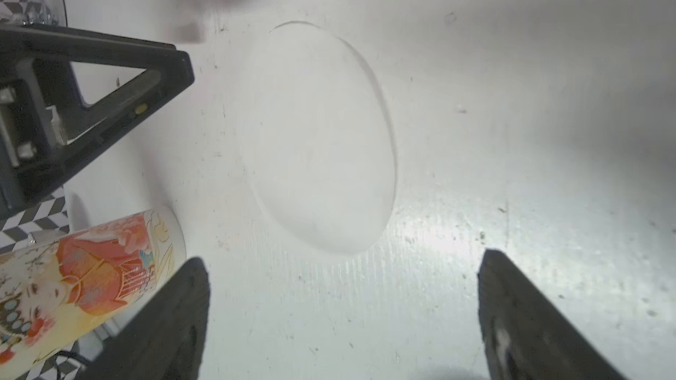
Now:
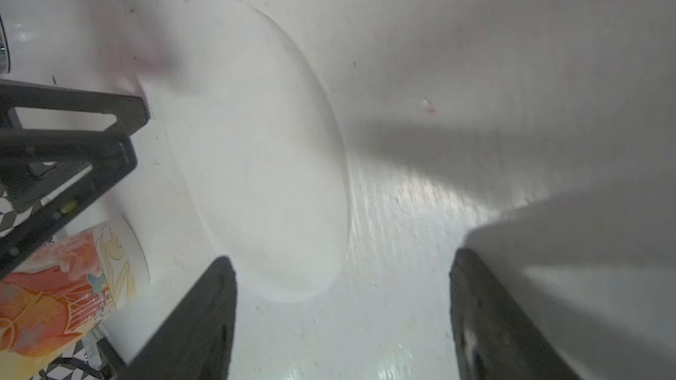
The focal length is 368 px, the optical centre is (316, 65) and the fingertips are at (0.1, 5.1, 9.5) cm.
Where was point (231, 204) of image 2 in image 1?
[289, 187]
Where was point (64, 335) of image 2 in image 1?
[115, 301]
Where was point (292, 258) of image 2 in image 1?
[340, 228]
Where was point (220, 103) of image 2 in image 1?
[292, 103]
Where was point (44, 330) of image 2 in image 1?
[101, 292]
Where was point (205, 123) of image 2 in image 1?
[276, 121]
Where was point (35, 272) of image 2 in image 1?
[98, 242]
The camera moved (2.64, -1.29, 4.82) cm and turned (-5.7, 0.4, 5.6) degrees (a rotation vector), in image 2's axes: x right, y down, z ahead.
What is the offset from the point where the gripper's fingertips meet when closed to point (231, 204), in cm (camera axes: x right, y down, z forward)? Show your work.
Match in image 1: (289, 187)
Lens distortion: small
Without the rotation = (289, 187) rotated by (5.7, -0.4, -5.6) degrees = (297, 150)
Disparity in x = 297 - 231 = 66 px
Pixels from centre = 297 - 316 = -19 px
Depth = (focal length * move right - pixels from centre * move ahead) / disparity = (368 * 2.64 - (-19) * 4.82) / 66 = (971.52 - (-91.58)) / 66 = 1063.1 / 66 = 16.1 cm
Right of the camera ≈ -3.7 cm
Down from the camera ≈ 5.7 cm
Offset = (right, down, depth) - fingertips = (-3.7, 5.7, 16.1) - (0.1, 5.1, 9.5) = (-3.8, 0.6, 6.6) cm
Would closing now pinch that exact spot? no
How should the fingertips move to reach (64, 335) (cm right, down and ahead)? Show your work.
Match in image 1: (115, 301)
Lens distortion: small
Without the rotation = (115, 301) rotated by (5.7, -0.4, -5.6) degrees = (144, 270)
Disparity in x = 144 - 64 = 80 px
Pixels from centre = 144 - 316 = -172 px
Depth = (focal length * move right - pixels from centre * move ahead) / disparity = (368 * 2.64 - (-172) * 4.82) / 80 = (971.52 - (-829.04)) / 80 = 1800.56 / 80 = 22.5 cm
Right of the camera ≈ -15.5 cm
Down from the camera ≈ 15.5 cm
Offset = (right, down, depth) - fingertips = (-15.5, 15.5, 22.5) - (0.1, 5.1, 9.5) = (-15.6, 10.4, 13.0) cm
Would closing now pinch that exact spot? no
